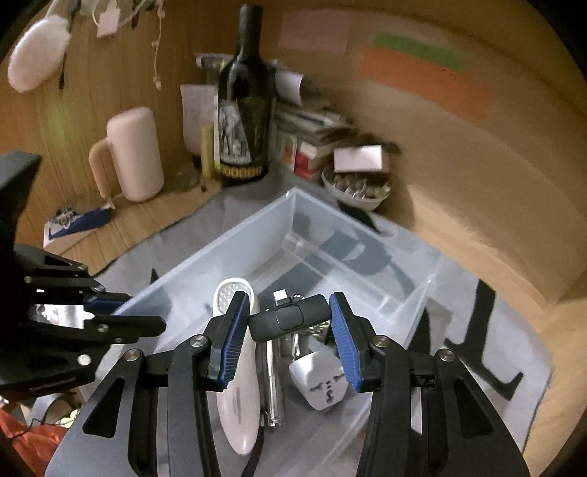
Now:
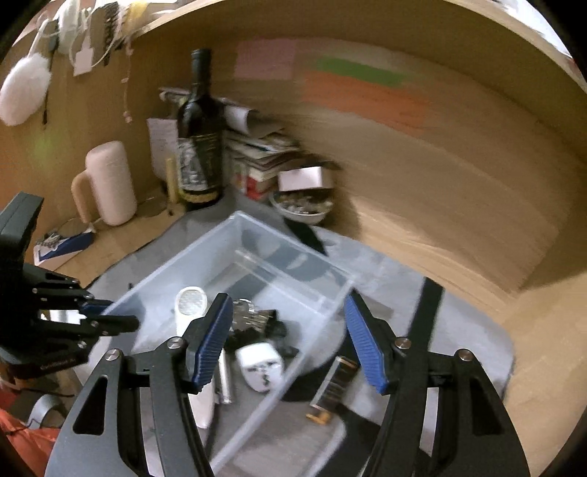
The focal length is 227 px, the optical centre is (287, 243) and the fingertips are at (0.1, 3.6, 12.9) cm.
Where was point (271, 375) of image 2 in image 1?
[335, 391]
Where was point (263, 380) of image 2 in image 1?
[327, 397]
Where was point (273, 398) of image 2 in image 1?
[354, 423]
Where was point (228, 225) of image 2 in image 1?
[282, 203]
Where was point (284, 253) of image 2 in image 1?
[339, 242]
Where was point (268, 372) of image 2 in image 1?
[332, 388]
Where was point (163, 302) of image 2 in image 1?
[195, 295]
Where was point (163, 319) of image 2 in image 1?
[194, 316]
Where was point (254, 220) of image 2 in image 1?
[315, 199]
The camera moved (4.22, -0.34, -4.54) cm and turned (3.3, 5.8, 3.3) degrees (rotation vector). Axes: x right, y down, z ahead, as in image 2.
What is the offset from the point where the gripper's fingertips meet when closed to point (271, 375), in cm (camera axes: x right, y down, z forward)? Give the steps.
Match in image 1: (335, 391)
Lens distortion: too large to triangulate
Estimated depth: about 17.8 cm
Right of the camera: about -1.4 cm
Down from the camera: about 11.8 cm
Offset = (right, down, depth) - fingertips = (-1.4, 11.8, 17.8) - (0.1, 3.6, 12.9) = (-1.5, 8.2, 4.9) cm
Would the fingertips close on that exact spot? no
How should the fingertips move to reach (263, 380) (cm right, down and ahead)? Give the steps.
Match in image 1: (327, 397)
Lens distortion: too large to triangulate
Estimated depth: about 17.7 cm
Right of the camera: about -2.2 cm
Down from the camera: about 12.3 cm
Offset = (right, down, depth) - fingertips = (-2.2, 12.3, 17.7) - (0.1, 3.6, 12.9) = (-2.3, 8.7, 4.8) cm
Would the fingertips close on that exact spot? no
